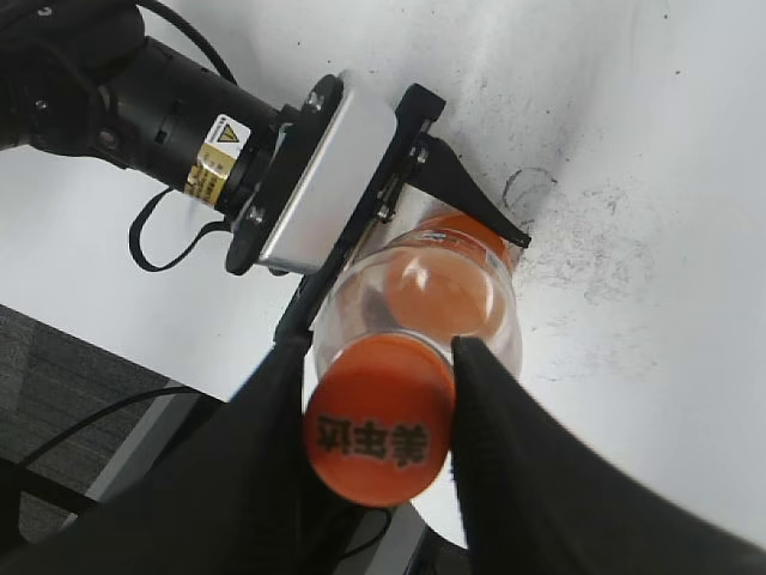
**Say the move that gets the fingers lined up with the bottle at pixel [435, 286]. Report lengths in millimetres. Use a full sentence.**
The planar move that aligns the end effector with the bottle at pixel [435, 286] is 15mm to the right and 4mm up.

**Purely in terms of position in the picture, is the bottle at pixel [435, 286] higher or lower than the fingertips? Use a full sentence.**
The bottle at pixel [435, 286] is higher in the picture.

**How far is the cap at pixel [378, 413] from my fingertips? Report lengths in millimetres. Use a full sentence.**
The distance from the fingertips to the cap at pixel [378, 413] is 14mm.

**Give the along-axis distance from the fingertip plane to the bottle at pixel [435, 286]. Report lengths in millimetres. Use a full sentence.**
Projected onto the approach axis, the distance from the fingertips to the bottle at pixel [435, 286] comes to 39mm.

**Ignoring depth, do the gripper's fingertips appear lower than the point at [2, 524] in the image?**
No.

